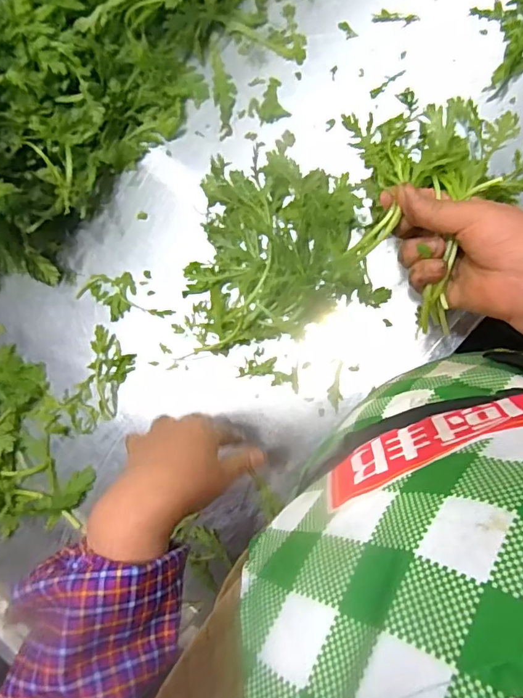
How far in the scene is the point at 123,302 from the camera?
54.8cm

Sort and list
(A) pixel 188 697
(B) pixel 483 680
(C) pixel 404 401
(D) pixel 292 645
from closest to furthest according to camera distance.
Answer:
(B) pixel 483 680 < (D) pixel 292 645 < (A) pixel 188 697 < (C) pixel 404 401

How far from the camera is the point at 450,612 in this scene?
159 millimetres

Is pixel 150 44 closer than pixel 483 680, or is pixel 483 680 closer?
pixel 483 680

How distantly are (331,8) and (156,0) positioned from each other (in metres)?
0.167

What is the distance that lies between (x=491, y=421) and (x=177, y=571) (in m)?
0.236

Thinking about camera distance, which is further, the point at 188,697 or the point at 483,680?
the point at 188,697

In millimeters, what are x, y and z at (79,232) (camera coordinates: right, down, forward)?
(-196, -124, 568)

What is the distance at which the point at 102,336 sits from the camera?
0.550 meters

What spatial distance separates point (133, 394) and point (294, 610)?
37.6 centimetres

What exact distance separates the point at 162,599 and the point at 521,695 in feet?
0.815

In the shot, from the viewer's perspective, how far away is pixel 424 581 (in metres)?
0.170

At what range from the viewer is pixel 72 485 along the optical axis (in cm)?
55.9

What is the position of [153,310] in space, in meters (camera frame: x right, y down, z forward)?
(-0.113, -0.038, 0.539)

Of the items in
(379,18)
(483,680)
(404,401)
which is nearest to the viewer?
(483,680)

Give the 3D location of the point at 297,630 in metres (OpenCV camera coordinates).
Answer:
(0.016, 0.121, 0.194)

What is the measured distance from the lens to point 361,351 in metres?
0.483

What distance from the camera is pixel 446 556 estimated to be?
0.565 ft

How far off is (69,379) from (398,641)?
0.482 meters

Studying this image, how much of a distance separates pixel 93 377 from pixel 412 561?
1.459ft

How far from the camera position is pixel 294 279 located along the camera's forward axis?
18.50 inches

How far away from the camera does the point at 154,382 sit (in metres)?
0.535
